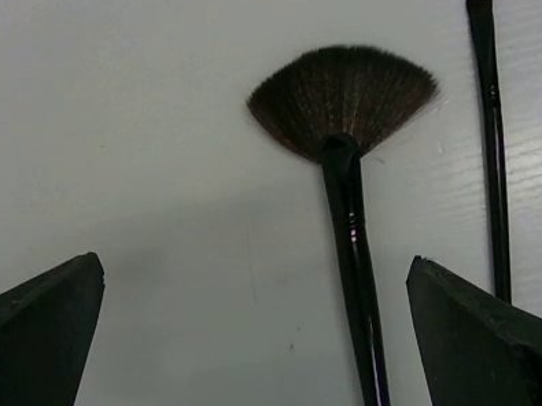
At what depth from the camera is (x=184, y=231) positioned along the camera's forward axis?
0.255m

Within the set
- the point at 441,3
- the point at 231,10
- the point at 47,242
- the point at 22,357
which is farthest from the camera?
the point at 47,242

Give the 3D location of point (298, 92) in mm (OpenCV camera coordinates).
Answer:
(12, -49, 239)

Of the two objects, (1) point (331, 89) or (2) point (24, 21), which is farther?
(2) point (24, 21)

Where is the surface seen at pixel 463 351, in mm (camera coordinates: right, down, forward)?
(38, 30, 107)

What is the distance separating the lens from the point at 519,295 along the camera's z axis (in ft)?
0.725

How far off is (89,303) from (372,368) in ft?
0.436

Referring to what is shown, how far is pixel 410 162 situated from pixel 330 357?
0.306 ft

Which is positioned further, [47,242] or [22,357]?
[47,242]

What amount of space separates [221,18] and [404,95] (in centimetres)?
9.2

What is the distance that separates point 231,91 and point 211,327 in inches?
4.34

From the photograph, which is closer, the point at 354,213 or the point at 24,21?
the point at 354,213

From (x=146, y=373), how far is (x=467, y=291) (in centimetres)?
18.8

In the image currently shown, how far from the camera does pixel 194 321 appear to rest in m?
0.254

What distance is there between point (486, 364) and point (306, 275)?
0.485ft

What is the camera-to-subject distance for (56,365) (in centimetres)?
12.1

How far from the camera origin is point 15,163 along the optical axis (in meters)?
0.276

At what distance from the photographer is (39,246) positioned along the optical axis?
27.3cm

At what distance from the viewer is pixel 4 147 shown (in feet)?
0.909

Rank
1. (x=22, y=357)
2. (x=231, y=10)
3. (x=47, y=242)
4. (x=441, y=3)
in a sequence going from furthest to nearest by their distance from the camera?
(x=47, y=242)
(x=231, y=10)
(x=441, y=3)
(x=22, y=357)

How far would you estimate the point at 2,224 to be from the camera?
278 millimetres

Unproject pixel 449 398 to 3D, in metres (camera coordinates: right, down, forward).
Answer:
(0.039, 0.043, 0.116)

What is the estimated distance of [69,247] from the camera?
26.9cm
